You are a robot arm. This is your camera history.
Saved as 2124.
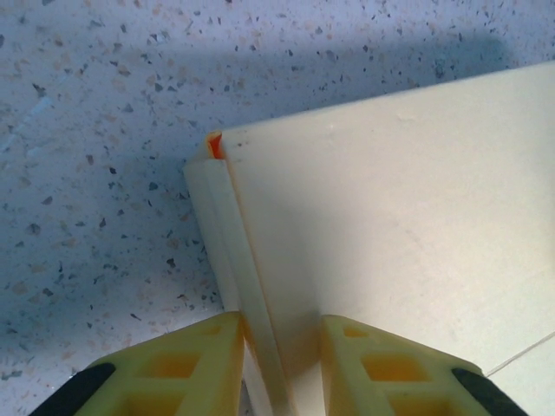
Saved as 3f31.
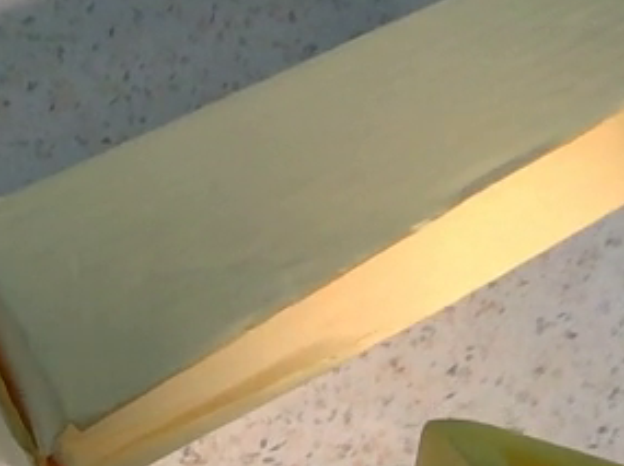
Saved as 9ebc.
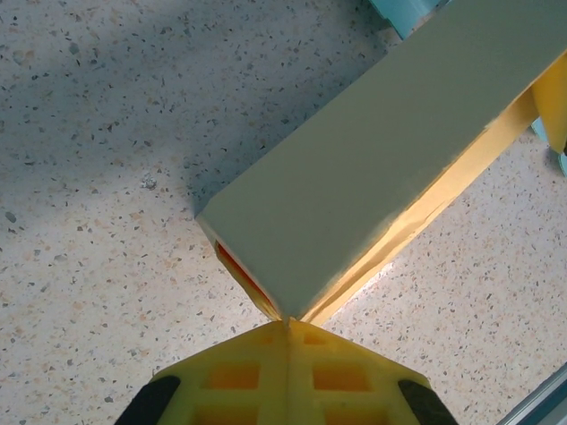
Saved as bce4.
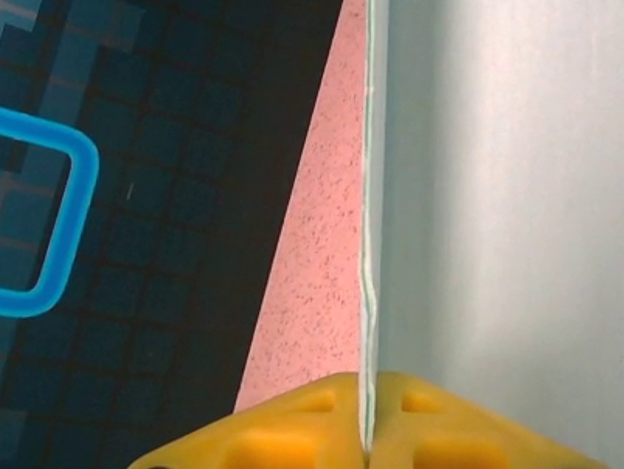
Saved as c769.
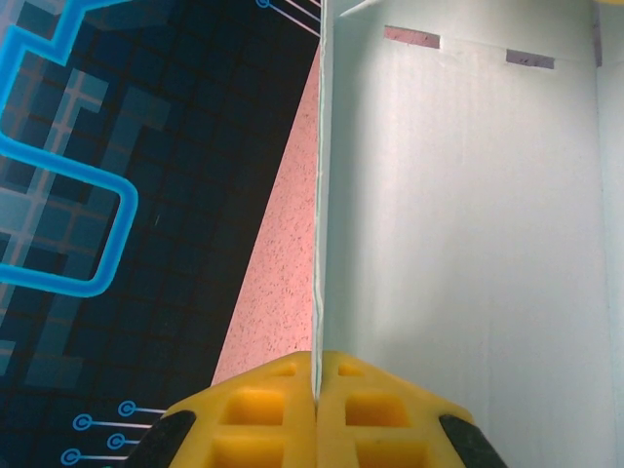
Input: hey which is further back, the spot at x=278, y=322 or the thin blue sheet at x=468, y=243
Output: The spot at x=278, y=322.
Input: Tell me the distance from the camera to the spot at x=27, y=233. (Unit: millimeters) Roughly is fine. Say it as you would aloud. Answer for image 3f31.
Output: One hundred twenty-seven millimetres.
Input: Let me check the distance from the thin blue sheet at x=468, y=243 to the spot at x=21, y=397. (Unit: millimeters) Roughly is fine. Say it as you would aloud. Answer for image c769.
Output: Four hundred fifty millimetres.
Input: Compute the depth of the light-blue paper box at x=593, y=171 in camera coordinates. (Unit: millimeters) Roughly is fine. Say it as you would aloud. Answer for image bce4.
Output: One hundred eighteen millimetres.
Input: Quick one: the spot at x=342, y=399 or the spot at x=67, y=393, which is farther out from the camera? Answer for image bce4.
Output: The spot at x=67, y=393.
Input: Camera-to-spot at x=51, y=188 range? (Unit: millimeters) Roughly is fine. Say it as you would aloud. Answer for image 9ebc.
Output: One hundred sixty-seven millimetres.
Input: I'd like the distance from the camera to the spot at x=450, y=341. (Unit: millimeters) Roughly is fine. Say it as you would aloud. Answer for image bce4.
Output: One hundred twelve millimetres.
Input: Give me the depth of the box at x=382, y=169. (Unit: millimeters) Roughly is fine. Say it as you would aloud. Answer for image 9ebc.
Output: One hundred two millimetres.
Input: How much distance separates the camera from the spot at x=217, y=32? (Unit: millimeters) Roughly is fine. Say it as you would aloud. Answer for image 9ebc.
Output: One hundred eighty-four millimetres.
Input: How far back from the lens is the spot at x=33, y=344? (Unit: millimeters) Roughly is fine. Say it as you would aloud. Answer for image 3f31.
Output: One hundred sixteen millimetres.
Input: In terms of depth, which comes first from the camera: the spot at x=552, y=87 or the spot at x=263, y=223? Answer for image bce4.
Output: The spot at x=552, y=87.
